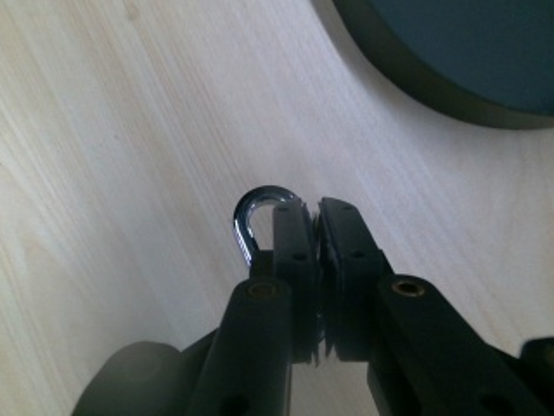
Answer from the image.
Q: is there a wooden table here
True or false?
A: true
